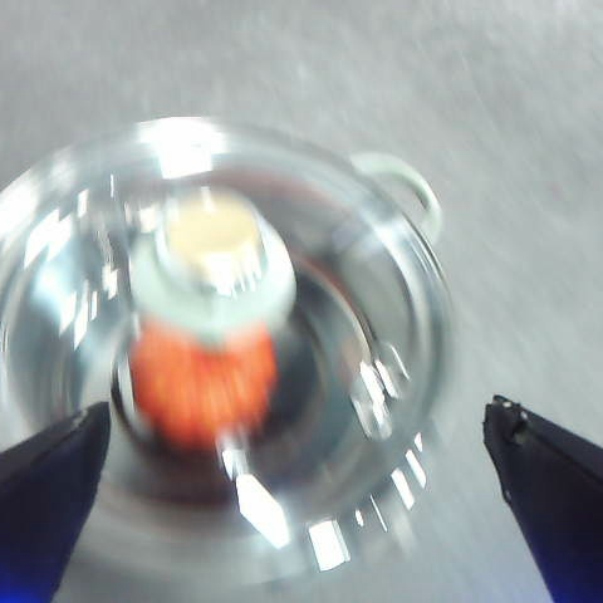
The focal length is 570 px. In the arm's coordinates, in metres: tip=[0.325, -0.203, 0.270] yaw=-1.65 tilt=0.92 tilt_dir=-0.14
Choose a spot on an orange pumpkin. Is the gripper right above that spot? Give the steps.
Orange pumpkin: at (197, 385)
Going straight down, the gripper lands at: (278, 527)
Error right in the picture ≈ -0.043 m
Error up in the picture ≈ 0.076 m
Picture right, in the arm's axes = (cos(yaw), sin(yaw)) = (cos(-1.65), sin(-1.65)) = (-0.079, -0.997)
Picture up, in the arm's axes = (-sin(yaw), cos(yaw)) = (0.997, -0.079)
Move = error right × picture right + error up × picture up = -0.043 × (-0.079, -0.997) + 0.076 × (0.997, -0.079) = (0.079, 0.037) m
New position = tip + move = (0.325, -0.203) + (0.079, 0.037) = (0.404, -0.166) m
Distance to move = √(0.079² + 0.037²) = 0.087 m
Lined up (within 0.02 m)? 0.087 ≥ 0.02, so no
